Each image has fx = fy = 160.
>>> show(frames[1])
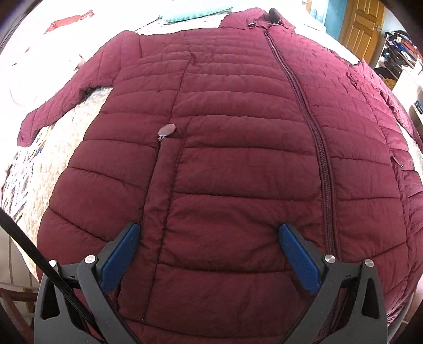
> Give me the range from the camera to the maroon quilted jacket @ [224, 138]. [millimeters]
141 millimeters
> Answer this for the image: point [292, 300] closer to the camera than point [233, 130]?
yep
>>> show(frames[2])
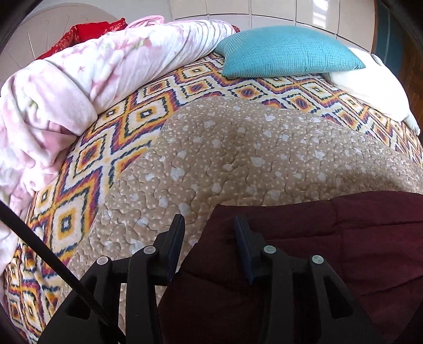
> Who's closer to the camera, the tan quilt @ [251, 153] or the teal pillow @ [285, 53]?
the tan quilt
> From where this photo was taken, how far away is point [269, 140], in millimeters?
211 millimeters
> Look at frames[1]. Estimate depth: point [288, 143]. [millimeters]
136 millimeters
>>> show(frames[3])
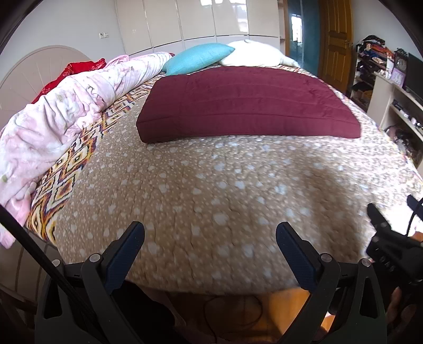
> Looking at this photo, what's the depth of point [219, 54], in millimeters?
764 millimeters
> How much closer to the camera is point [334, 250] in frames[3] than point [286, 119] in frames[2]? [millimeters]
88 millimeters
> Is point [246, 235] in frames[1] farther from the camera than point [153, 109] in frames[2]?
nope
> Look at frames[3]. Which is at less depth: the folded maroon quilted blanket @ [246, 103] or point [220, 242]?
point [220, 242]
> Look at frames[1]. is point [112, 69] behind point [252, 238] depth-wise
yep
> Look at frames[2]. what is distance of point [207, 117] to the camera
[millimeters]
251 millimeters
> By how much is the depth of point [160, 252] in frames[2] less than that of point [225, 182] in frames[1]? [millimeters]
42 millimeters
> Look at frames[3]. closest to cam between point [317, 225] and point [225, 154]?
point [317, 225]
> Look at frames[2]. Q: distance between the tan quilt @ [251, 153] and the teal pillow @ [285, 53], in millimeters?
304 millimeters
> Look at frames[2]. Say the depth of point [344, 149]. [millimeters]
195 millimeters
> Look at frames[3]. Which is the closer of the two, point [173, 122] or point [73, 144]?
point [173, 122]
